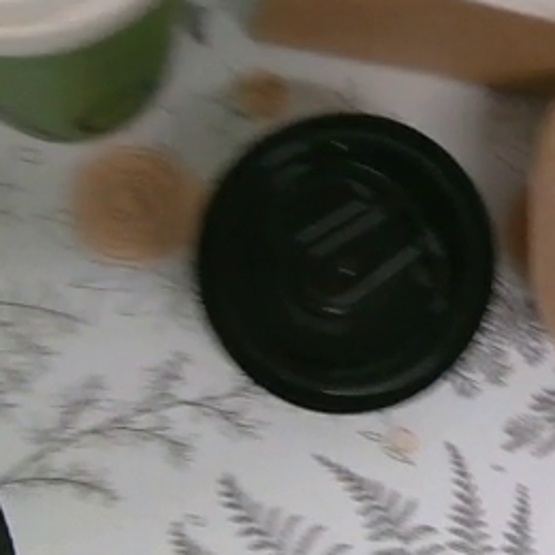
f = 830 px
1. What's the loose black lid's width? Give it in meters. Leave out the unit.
0.088
